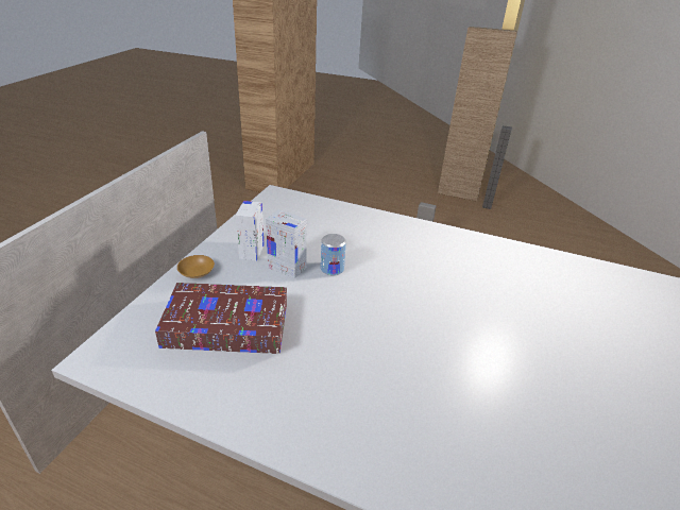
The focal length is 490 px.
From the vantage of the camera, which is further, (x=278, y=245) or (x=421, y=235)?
(x=421, y=235)

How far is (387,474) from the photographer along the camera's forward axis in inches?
37.99

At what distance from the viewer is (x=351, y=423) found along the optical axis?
1.056 m

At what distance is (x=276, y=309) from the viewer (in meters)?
1.254

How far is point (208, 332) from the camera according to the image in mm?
1173

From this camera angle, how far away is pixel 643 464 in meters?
1.021

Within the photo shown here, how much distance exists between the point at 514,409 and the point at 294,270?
69.0 cm

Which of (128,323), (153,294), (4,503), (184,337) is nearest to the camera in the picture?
(184,337)

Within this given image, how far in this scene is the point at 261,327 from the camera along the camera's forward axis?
3.924 ft

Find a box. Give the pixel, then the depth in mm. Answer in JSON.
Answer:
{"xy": [286, 242], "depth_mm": 1407}

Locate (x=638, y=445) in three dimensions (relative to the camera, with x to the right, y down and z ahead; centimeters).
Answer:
(62.0, 39.9, 105.8)

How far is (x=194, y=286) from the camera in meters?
1.314

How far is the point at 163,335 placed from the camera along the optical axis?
1.174m

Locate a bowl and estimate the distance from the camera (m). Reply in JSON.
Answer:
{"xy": [196, 266], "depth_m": 1.484}

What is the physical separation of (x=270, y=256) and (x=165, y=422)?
0.587m

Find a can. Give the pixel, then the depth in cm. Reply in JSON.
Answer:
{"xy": [333, 254], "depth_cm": 143.6}

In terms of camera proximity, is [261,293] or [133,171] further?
[133,171]

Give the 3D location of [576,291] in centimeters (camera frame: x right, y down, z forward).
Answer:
(69.4, 10.9, 148.2)

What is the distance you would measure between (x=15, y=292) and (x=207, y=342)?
0.601 m

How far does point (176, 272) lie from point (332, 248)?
481 millimetres
